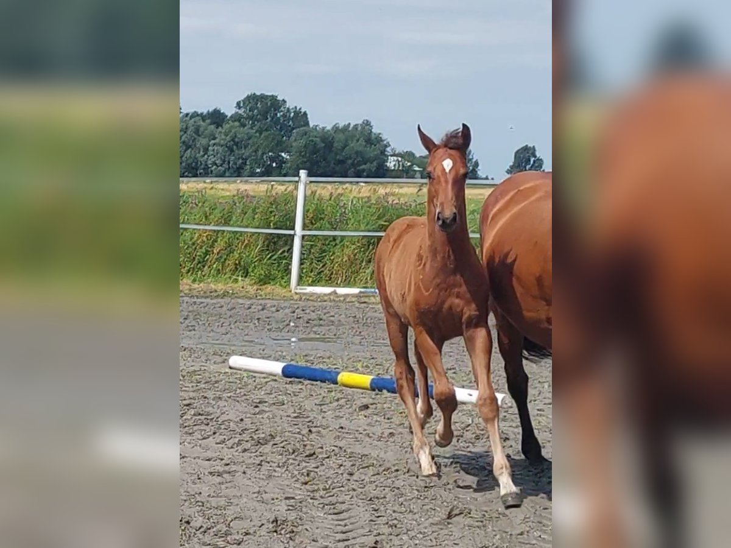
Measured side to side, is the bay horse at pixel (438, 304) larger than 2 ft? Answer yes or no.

no

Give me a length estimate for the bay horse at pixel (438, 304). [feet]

5

